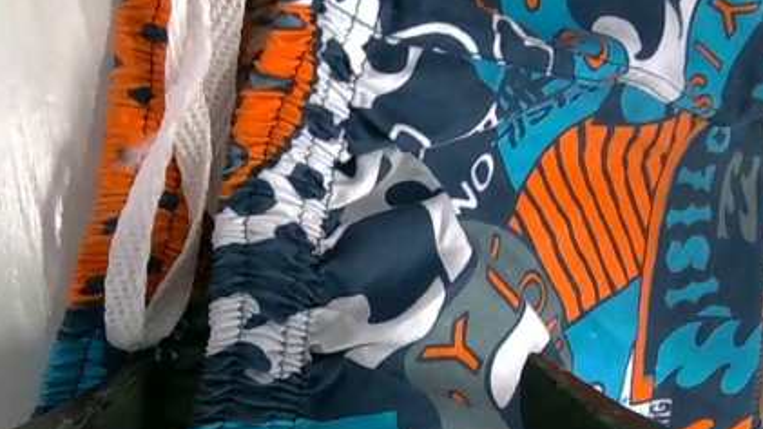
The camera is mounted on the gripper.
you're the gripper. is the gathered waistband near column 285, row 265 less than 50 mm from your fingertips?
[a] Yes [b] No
[a] Yes
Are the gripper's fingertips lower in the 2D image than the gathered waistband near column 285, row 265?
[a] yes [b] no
[a] yes
